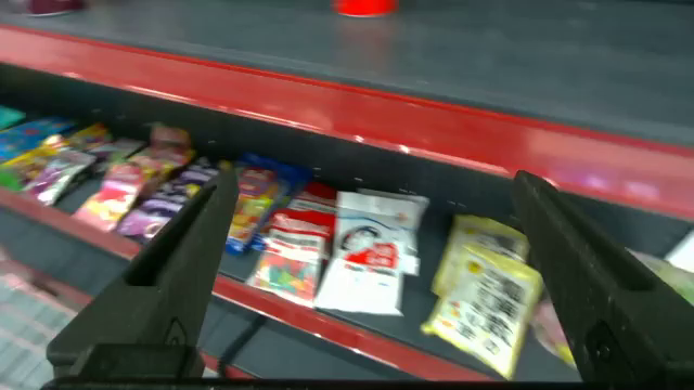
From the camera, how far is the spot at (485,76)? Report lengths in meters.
0.283 m
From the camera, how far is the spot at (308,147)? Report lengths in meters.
0.764 m
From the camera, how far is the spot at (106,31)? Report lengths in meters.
0.367 m
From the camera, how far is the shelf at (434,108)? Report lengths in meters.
0.253 m
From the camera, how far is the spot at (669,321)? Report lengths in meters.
0.071 m
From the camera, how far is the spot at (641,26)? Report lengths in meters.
0.365 m
